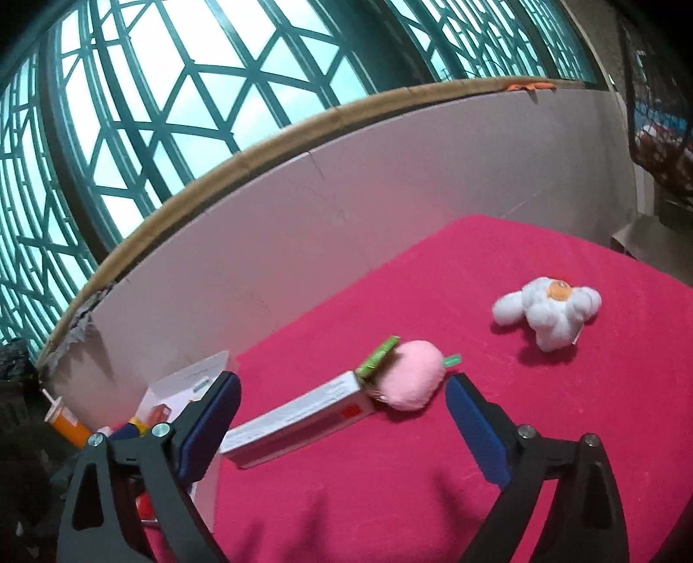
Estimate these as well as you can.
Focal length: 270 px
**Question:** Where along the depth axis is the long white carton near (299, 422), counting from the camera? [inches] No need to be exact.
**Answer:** 9 inches

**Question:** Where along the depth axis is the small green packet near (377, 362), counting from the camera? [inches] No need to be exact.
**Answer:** 9 inches

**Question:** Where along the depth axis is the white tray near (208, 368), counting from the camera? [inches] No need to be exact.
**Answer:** 17 inches

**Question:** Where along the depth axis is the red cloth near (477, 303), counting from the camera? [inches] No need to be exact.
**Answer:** 12 inches

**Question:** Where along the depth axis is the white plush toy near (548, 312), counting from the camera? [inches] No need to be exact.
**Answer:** 7 inches

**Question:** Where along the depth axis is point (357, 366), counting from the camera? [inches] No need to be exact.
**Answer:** 13 inches

